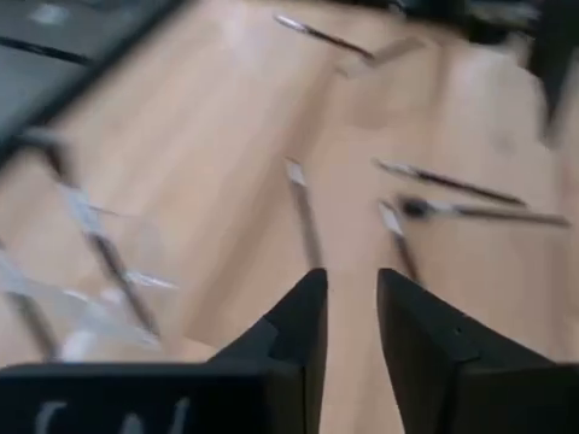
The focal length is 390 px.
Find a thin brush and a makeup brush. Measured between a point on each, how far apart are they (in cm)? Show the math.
Thin brush: pixel (402, 169), depth: about 38.9 cm
Makeup brush: pixel (417, 206), depth: about 36.0 cm
Offset in the image plane: about 3.9 cm
Depth offset = 38.9 - 36.0 = 2.9 cm
Total distance = sqrt(offset in the image plane^2 + depth offset^2) = sqrt(3.9^2 + 2.9^2) = 4.9 cm
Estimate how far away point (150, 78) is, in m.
0.471
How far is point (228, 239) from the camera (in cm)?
33.5
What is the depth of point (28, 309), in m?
0.294
